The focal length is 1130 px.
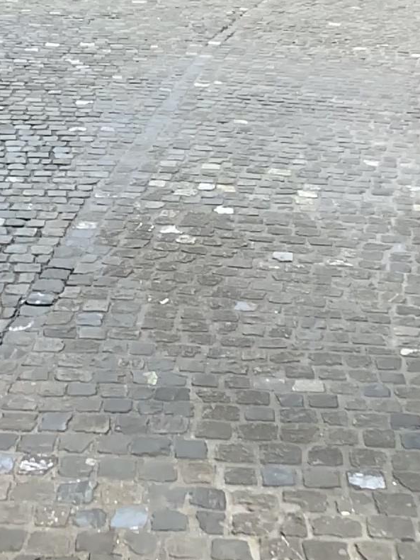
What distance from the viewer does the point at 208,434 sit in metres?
3.00

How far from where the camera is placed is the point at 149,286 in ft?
12.9

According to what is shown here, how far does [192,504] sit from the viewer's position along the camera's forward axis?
269 cm

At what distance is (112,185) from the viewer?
196 inches

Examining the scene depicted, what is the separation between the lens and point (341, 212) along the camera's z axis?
4774 millimetres

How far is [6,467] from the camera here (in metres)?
2.80

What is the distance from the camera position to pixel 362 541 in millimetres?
2557

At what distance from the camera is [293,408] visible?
315 cm
